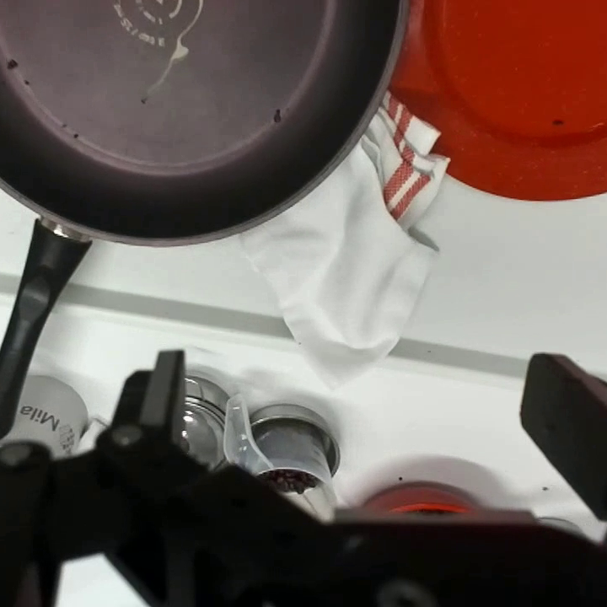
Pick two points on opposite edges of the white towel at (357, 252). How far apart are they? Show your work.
Physical span ~ 17.0 cm
Endpoints: (285, 322), (446, 168)
Span in pixels = sqrt((446 - 285)**2 + (322 - 168)**2) = 223 px
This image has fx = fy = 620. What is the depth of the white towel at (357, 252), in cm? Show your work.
Depth = focal length * physical span / span in pixels = 620 * 17.0 / 223 = 47.3 cm
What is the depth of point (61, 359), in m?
0.569
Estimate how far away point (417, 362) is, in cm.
52.4
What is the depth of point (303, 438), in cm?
55.3
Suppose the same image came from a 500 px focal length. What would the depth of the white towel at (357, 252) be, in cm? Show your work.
Depth = focal length * physical span / span in pixels = 500 * 17.0 / 223 = 38.1 cm
